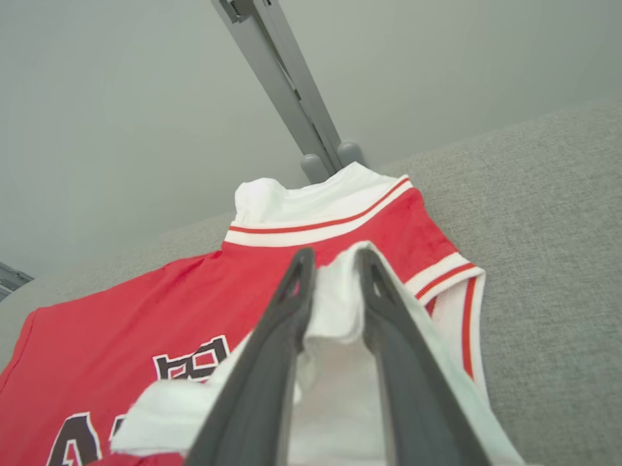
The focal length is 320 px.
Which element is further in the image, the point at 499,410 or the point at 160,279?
the point at 160,279

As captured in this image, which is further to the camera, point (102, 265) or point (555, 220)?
point (102, 265)

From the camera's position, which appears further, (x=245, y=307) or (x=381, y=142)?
(x=381, y=142)

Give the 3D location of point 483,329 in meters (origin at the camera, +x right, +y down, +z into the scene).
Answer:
(0.081, 0.045, 0.147)

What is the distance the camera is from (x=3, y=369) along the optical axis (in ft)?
1.064

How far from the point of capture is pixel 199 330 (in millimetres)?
221

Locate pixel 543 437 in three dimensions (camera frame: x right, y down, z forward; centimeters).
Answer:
(8.7, 7.7, 11.4)

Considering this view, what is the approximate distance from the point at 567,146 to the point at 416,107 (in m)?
0.332

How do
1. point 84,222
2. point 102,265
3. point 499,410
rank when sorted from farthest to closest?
point 84,222
point 102,265
point 499,410

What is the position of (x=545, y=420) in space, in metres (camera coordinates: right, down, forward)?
(0.090, 0.072, 0.117)

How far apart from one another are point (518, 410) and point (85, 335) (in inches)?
12.71

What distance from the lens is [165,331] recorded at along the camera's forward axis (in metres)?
0.238

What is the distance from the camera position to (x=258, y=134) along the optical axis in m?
0.563

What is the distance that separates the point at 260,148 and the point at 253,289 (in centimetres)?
41.7

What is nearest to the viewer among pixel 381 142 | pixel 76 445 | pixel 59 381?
pixel 76 445

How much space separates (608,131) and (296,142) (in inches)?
17.54

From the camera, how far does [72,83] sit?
515 millimetres

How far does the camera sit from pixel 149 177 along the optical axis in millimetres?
651

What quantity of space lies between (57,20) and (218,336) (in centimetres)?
52.9

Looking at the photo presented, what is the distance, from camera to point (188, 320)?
0.759 feet

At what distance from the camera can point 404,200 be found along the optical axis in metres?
0.199

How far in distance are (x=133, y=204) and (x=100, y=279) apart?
403 millimetres

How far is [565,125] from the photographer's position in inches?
8.52
